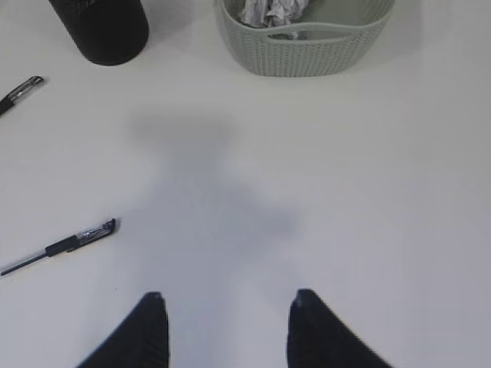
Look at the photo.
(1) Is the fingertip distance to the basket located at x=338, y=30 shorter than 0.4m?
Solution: yes
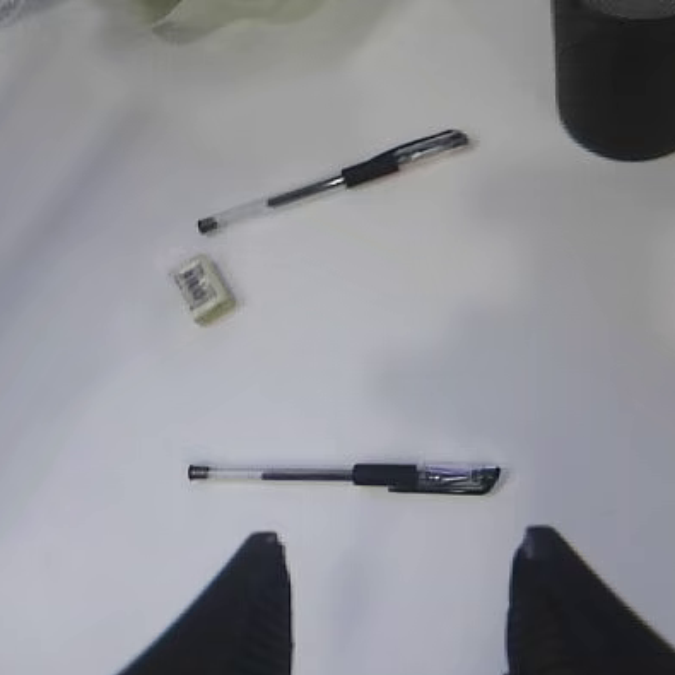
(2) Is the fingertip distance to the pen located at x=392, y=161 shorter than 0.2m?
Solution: no
